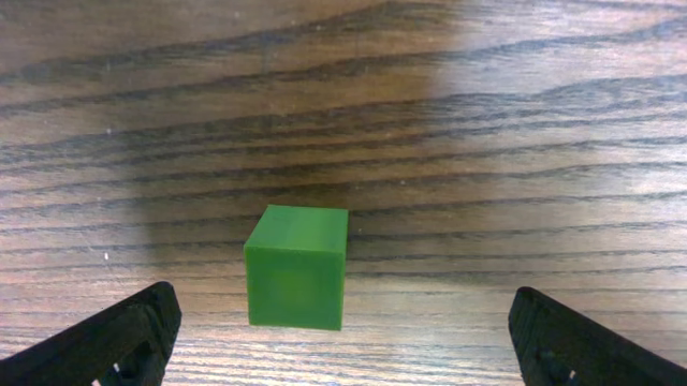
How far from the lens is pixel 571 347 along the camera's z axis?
0.242 feet

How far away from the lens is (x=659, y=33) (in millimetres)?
90

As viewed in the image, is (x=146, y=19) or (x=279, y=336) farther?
(x=279, y=336)

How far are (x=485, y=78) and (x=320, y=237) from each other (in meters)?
0.06

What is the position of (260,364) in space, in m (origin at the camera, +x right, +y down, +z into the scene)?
(-0.032, 0.066, 0.138)

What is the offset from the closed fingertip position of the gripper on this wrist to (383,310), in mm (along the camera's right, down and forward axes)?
(15, 10, 26)

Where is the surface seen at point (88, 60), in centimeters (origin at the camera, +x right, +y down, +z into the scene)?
(-7.1, -3.8, 9.8)

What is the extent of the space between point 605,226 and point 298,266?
0.10m

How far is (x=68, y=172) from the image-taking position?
0.363ft

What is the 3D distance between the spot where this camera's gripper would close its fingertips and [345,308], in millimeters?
28

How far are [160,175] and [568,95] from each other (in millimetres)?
122

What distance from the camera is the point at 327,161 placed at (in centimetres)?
10.6

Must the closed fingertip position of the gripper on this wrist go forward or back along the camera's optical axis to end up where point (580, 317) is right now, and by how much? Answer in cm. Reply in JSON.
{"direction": "back", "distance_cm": 2.0}

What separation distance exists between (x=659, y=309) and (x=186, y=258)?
164 mm

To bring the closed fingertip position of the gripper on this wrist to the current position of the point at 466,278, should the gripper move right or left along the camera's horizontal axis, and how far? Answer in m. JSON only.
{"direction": "right", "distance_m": 0.042}

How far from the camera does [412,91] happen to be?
9.8 centimetres

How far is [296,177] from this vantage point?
0.11 m

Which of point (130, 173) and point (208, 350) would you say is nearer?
point (130, 173)

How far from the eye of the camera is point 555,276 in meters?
0.12

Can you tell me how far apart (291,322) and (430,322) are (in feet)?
0.19

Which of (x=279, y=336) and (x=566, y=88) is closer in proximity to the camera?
(x=566, y=88)

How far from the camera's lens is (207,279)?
0.12 metres

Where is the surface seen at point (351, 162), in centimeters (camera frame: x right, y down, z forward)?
(0.3, -1.0, 10.6)

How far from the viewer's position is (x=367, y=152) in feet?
0.34

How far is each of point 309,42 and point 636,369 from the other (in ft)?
0.33
